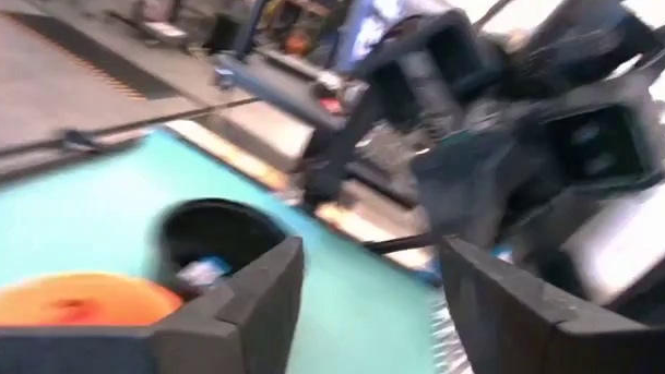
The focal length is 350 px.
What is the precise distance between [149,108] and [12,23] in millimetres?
1370

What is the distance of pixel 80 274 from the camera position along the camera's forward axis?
310mm

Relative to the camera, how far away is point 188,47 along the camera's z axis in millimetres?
4560

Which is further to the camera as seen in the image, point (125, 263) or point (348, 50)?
point (348, 50)

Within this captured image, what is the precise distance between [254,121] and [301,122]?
2.664 m

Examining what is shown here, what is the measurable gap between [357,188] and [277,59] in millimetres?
606

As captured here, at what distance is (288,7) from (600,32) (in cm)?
505.0

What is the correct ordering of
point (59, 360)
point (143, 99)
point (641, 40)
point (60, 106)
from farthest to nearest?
point (143, 99) → point (60, 106) → point (641, 40) → point (59, 360)

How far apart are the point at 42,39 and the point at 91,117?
126.0 centimetres

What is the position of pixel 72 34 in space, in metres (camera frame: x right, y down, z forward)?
(-2.438, -1.434, 3.351)

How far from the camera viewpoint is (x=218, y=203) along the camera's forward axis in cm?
49.9

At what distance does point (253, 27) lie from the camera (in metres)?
1.051

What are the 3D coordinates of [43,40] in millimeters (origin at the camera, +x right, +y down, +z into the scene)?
(-2421, -1224, 2996)

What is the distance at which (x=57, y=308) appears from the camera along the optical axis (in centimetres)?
30.0

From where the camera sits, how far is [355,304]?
0.637m

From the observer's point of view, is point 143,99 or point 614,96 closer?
point 614,96

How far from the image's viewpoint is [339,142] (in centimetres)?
66.3

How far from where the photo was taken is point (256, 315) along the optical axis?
0.066 meters

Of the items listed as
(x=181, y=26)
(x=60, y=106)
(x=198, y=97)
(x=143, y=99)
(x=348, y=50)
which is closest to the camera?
(x=348, y=50)

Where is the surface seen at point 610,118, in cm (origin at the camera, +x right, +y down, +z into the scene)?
(13.4, -3.3, 16.5)

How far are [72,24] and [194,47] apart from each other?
1345 millimetres

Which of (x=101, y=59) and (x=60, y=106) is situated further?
(x=101, y=59)

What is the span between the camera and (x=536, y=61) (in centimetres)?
21.6
